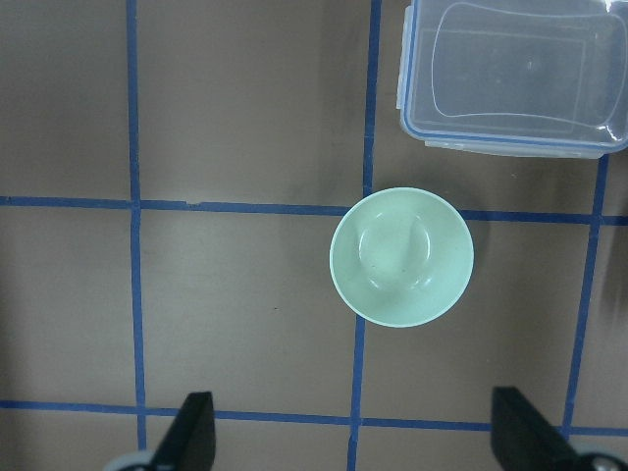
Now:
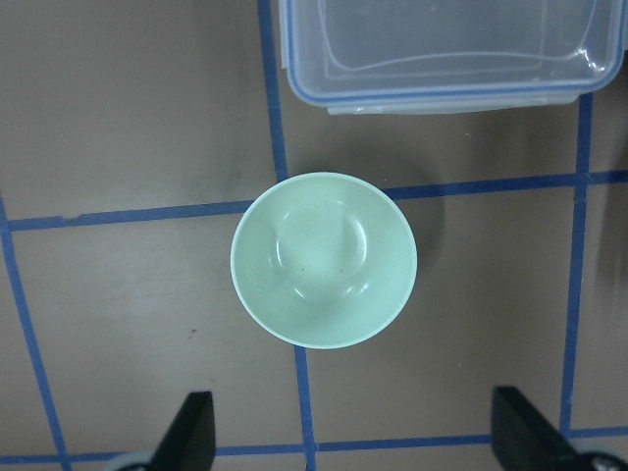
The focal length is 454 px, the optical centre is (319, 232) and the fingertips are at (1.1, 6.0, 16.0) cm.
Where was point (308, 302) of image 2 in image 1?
[380, 290]
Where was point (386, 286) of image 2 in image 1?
[443, 284]
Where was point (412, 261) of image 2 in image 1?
[468, 266]
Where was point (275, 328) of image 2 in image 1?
[355, 305]
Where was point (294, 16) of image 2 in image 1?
[413, 74]
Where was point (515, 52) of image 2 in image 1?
[561, 118]
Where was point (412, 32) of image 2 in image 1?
[491, 96]
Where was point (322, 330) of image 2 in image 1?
[390, 312]
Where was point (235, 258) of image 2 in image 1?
[333, 248]
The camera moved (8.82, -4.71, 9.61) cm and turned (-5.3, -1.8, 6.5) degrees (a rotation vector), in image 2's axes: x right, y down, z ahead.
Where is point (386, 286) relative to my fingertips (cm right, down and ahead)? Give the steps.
In image 1: (443, 284)
Lens distortion: small
Corrected for the turn = (443, 284) rotated by (5.3, 1.8, -6.5) degrees = (461, 227)
Shift in x = 461 - 386 = 75 px
Pixels from centre = 461 - 319 = 142 px
Depth = (focal length · move right - pixels from centre · move ahead) / shift = (454 · 8.82 - 142 · 9.61) / 75 = (4004.28 - 1364.62) / 75 = 2639.66 / 75 = 35.2 cm
Right of the camera = (x - centre x) · depth / focal length = (386 - 319) · 35.2 / 454 = 5.2 cm
Down from the camera = (y - centre y) · depth / focal length = (286 - 232) · 35.2 / 454 = 4.2 cm
From the fingertips = (right, down, depth) - fingertips = (5.2, 4.2, 35.2) - (1.1, 6.0, 16.0) = (4.1, -1.8, 19.2) cm
Would closing now pinch that exact spot? no
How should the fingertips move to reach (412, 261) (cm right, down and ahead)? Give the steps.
In image 1: (468, 266)
Lens distortion: small
Corrected for the turn = (468, 266) rotated by (5.3, 1.8, -6.5) degrees = (484, 206)
Shift in x = 484 - 412 = 72 px
Pixels from centre = 484 - 319 = 165 px
Depth = (focal length · move right - pixels from centre · move ahead) / shift = (454 · 8.82 - 165 · 9.61) / 72 = (4004.28 - 1585.65) / 72 = 2418.63 / 72 = 33.6 cm
Right of the camera = (x - centre x) · depth / focal length = (412 - 319) · 33.6 / 454 = 6.9 cm
Down from the camera = (y - centre y) · depth / focal length = (261 - 232) · 33.6 / 454 = 2.1 cm
From the fingertips = (right, down, depth) - fingertips = (6.9, 2.1, 33.6) - (1.1, 6.0, 16.0) = (5.8, -3.9, 17.6) cm
Would closing now pinch that exact spot? no
